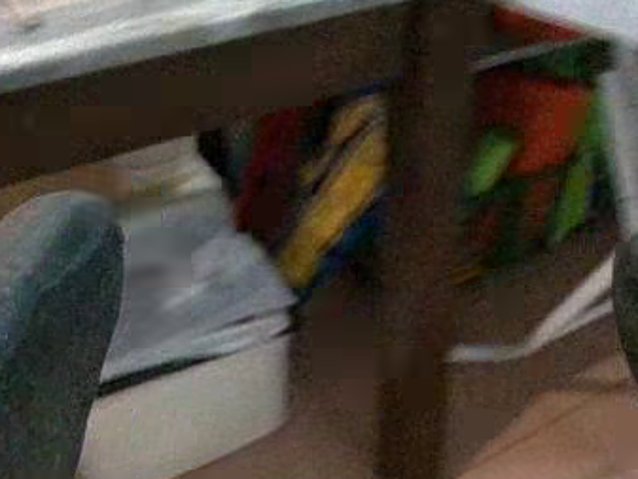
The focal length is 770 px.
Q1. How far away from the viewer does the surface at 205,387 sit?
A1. 38.5 in

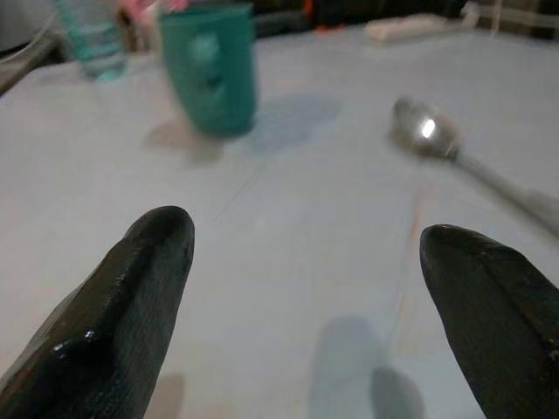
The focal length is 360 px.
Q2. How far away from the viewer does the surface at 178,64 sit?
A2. 10.2 in

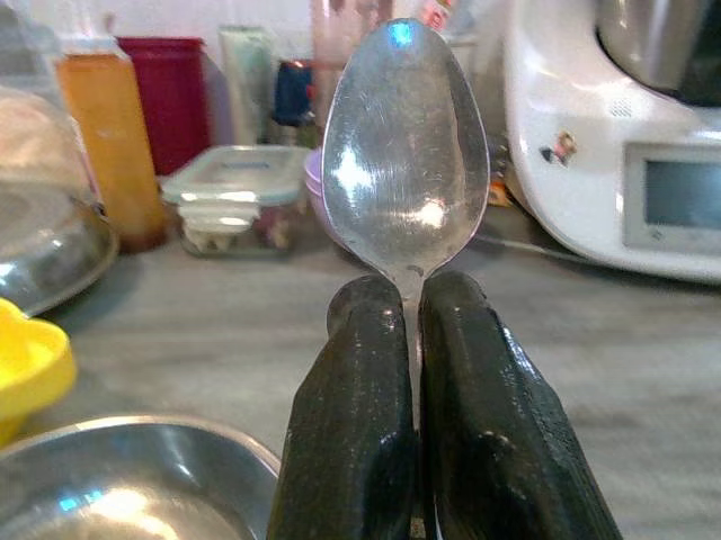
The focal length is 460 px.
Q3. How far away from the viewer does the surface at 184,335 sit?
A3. 10.6 in

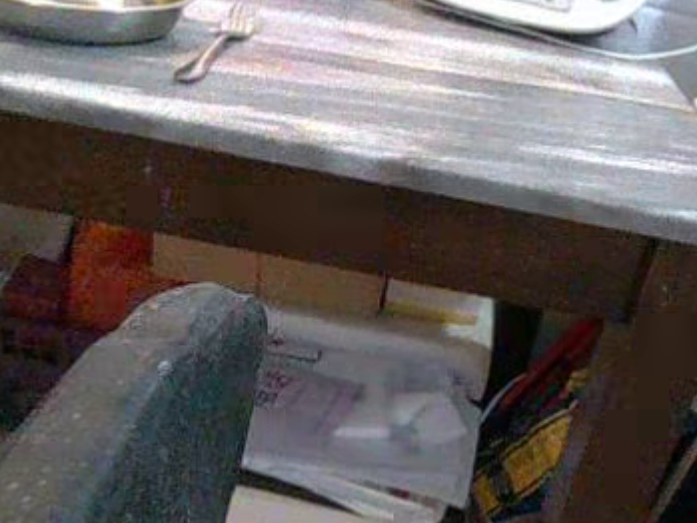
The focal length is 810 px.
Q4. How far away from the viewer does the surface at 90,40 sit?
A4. 21.5 in

